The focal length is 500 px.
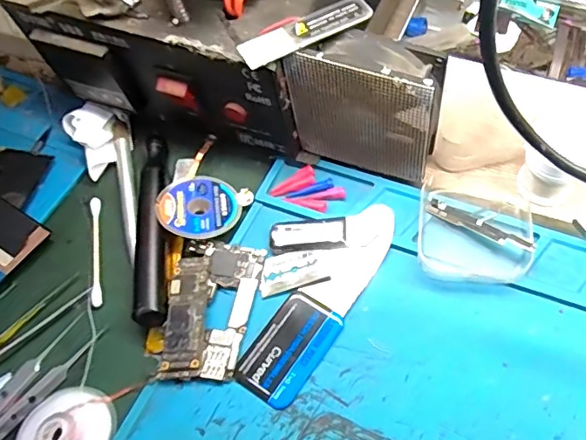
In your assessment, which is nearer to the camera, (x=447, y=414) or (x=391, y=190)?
(x=447, y=414)

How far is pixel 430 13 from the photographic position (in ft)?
1.233

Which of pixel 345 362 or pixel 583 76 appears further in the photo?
pixel 583 76

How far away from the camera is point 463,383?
0.243 m

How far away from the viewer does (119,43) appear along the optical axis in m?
0.289

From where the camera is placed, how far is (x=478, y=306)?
26.0cm

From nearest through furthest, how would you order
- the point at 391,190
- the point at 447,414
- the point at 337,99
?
1. the point at 447,414
2. the point at 337,99
3. the point at 391,190

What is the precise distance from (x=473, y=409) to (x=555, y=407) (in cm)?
4.1

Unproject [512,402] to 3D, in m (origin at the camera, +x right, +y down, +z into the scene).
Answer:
(0.109, 0.092, 0.233)

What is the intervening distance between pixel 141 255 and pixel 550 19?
33.0 centimetres

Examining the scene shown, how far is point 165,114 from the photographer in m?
0.341

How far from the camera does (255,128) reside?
1.021 feet

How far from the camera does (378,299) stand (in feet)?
0.889

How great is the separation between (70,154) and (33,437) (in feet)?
0.566

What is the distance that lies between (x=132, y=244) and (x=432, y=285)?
0.566ft

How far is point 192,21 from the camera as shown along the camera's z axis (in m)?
0.278

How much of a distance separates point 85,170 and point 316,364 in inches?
7.81

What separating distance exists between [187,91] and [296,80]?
6.7cm

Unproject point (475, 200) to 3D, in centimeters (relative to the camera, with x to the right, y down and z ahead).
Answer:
(11.1, -1.2, 28.6)

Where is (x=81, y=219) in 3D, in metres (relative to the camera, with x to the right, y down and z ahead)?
(-0.123, 0.000, 0.334)

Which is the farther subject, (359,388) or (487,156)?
(487,156)

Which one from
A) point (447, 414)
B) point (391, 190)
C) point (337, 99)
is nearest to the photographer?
point (447, 414)

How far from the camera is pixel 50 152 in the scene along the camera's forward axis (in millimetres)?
361
